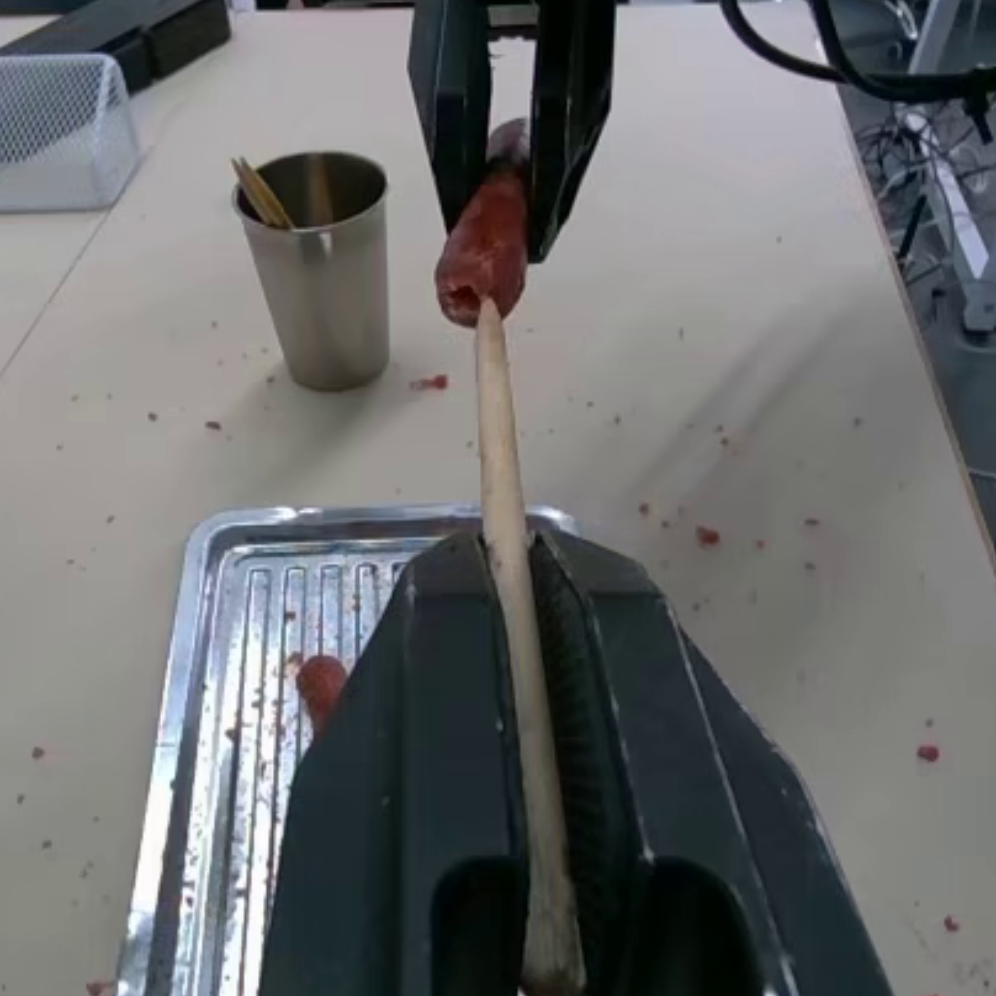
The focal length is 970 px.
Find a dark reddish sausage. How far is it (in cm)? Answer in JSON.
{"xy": [481, 265], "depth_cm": 16.3}
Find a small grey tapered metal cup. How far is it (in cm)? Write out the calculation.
Position in the image: (324, 267)
Edges: (308, 153), (313, 388)
Apparent size = sqrt((313 - 308)**2 + (388 - 153)**2) = 235 px
True size ~ 9.3 cm
Depth = focal length * true size / apparent size = 970 * 9.3 / 235 = 38.4 cm
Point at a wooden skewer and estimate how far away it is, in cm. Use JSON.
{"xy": [553, 955], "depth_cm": 6.5}
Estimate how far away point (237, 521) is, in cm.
34.8
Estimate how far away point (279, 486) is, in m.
0.369
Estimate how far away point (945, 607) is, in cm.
30.5
